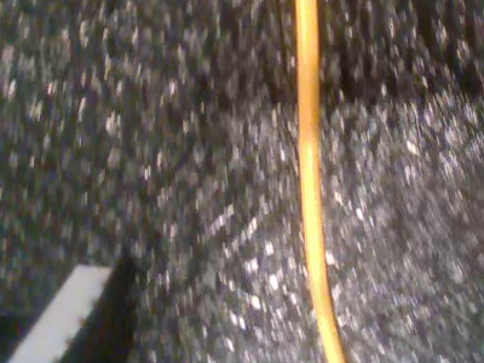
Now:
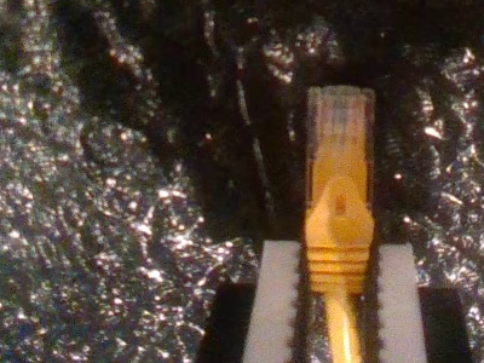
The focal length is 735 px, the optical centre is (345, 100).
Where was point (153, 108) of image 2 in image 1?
out of view
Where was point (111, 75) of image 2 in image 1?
out of view
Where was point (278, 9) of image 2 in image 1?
out of view
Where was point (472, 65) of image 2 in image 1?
out of view
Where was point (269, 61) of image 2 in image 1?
out of view
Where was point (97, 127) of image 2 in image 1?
out of view
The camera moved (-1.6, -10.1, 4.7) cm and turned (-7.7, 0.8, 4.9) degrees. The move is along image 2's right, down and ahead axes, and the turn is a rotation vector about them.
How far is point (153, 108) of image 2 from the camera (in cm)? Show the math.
Match in image 1: out of view, so can't triangulate
Depth ≈ 12.7 cm
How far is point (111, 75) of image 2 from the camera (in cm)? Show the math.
Match in image 1: out of view, so can't triangulate
Depth ≈ 12.3 cm
